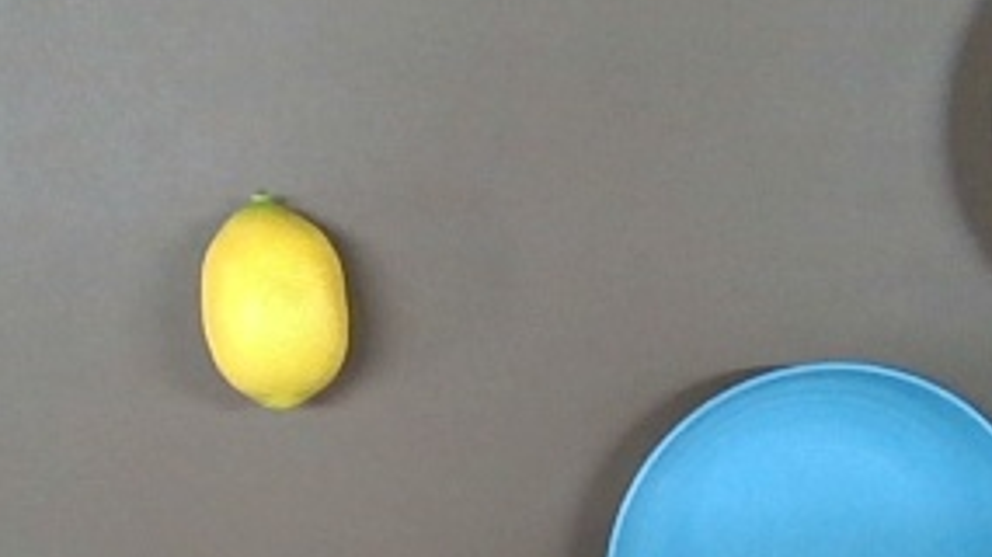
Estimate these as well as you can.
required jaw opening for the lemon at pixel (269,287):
59 millimetres
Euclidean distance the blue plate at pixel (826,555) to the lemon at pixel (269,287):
283 millimetres
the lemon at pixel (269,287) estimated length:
87 millimetres
